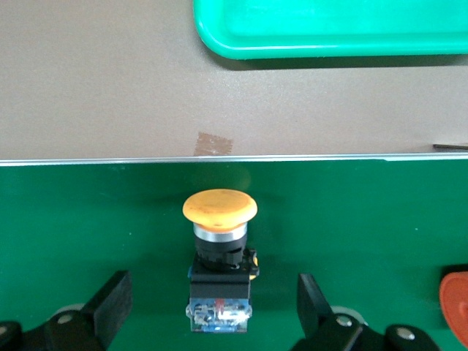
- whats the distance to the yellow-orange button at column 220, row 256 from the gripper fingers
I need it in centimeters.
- 2.6 cm.
